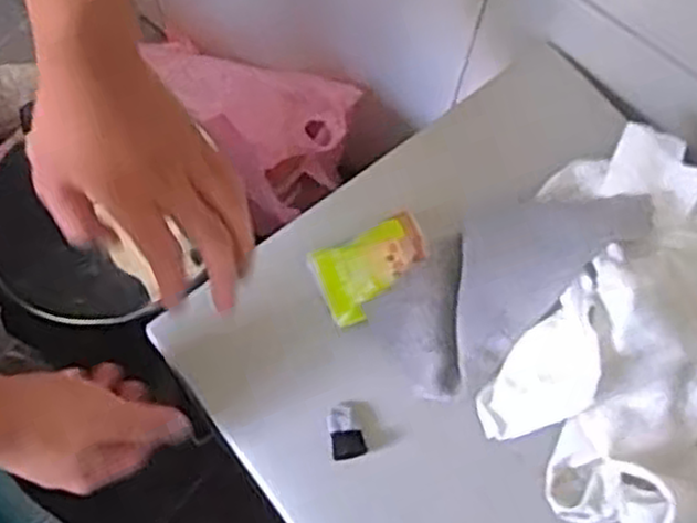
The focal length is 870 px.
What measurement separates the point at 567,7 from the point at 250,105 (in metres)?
0.366

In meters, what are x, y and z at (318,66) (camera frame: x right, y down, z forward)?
(-0.030, -0.190, 0.855)

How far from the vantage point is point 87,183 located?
46.5cm

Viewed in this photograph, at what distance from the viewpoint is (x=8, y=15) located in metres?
1.094

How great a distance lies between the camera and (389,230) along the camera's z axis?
0.554m

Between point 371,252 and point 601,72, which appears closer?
point 371,252

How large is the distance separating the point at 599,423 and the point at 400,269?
14.9 centimetres

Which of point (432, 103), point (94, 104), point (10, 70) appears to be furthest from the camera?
point (10, 70)

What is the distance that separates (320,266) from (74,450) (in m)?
0.187

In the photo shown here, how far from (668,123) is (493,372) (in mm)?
220

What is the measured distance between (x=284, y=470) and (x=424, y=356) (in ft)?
0.367

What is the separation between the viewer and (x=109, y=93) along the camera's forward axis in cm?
45.1

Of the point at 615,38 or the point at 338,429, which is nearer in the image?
the point at 338,429

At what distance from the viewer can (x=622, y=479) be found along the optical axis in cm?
49.8

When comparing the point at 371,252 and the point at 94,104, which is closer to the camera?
the point at 94,104

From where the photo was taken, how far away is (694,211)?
55.1 cm

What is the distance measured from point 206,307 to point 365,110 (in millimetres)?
399

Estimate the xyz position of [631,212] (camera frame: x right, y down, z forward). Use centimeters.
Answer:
(16.9, -2.9, 52.7)

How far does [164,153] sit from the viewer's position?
46.7cm

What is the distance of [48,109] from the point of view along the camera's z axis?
465mm

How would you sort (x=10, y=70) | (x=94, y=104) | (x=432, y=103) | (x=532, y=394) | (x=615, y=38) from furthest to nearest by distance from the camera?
(x=10, y=70) → (x=432, y=103) → (x=615, y=38) → (x=532, y=394) → (x=94, y=104)

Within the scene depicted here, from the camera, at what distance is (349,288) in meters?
0.540

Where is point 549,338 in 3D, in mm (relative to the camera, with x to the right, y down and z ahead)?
(119, 46, 520)
